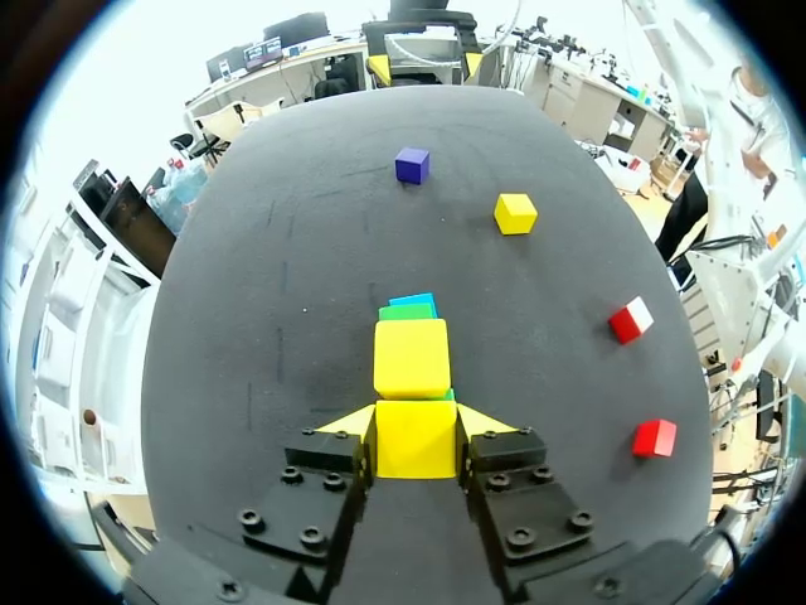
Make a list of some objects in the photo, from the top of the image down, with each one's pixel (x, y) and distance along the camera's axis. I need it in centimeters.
1. purple cube: [412, 165], 26.1 cm
2. blue cube: [423, 298], 18.6 cm
3. green cube: [416, 310], 15.0 cm
4. red cube: [630, 323], 18.1 cm

